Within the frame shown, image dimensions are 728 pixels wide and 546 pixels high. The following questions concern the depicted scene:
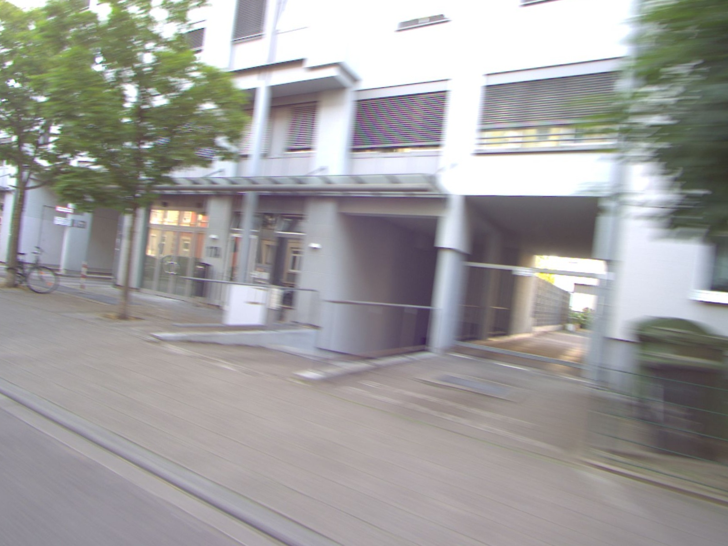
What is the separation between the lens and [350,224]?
40.6 feet

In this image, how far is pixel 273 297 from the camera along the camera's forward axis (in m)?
10.1

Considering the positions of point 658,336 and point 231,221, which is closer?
point 658,336

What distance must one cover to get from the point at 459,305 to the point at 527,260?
829 centimetres

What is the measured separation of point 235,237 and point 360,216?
4.19m

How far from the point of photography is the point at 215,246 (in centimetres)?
1377

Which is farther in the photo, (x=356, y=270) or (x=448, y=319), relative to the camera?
(x=356, y=270)

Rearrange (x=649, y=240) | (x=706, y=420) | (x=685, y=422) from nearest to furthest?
(x=706, y=420), (x=685, y=422), (x=649, y=240)

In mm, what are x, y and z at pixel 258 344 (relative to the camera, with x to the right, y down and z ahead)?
(-2306, 1495, 9728)

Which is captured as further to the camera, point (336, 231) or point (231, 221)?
point (231, 221)

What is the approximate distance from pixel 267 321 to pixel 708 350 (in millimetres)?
7808

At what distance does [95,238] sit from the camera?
23.7 metres

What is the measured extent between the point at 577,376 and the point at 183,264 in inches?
481

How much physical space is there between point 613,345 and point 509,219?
190 inches

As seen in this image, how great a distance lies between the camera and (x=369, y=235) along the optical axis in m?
13.3

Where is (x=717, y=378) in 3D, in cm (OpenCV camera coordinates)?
(343, 99, 441)

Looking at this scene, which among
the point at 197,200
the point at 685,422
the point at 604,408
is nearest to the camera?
the point at 685,422

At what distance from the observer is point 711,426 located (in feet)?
14.6

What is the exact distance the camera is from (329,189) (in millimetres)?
10397

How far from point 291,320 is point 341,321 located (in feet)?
4.68

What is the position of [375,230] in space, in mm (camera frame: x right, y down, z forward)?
(339, -1217, 13645)

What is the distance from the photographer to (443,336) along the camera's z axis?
10390 mm

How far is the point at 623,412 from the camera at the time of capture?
22.3 ft
